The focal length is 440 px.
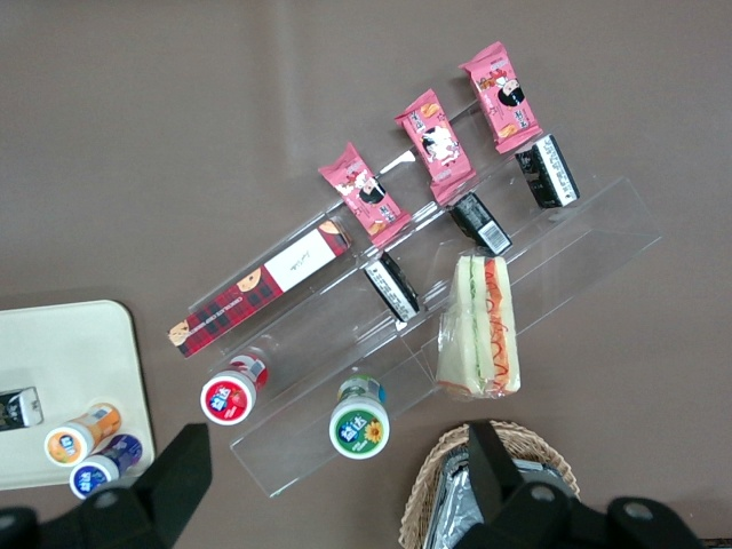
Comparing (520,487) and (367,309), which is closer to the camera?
(520,487)

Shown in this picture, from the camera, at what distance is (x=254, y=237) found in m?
0.614

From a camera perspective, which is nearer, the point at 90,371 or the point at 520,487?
the point at 520,487

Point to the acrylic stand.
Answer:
(395,357)

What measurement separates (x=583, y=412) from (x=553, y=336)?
123 millimetres

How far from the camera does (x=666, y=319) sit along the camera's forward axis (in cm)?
61.9

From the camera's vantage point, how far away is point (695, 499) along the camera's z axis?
0.649 m

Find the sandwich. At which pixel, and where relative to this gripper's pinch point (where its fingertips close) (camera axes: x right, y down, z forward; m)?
(480, 325), offset (0.111, -0.007, 0.251)

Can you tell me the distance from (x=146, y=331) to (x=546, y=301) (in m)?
0.571

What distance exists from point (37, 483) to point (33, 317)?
0.255 meters

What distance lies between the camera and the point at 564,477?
0.575 m

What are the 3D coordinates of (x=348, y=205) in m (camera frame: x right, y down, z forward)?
(-0.028, -0.086, 0.543)

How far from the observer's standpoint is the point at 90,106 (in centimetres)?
59.7

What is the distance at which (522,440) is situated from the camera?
0.589 metres

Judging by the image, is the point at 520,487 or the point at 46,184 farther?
the point at 46,184

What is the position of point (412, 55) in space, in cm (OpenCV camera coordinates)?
(5.5, -29.3, 58.3)

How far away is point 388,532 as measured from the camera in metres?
0.663

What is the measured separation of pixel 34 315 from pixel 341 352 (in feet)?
1.461

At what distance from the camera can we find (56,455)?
56.4 cm
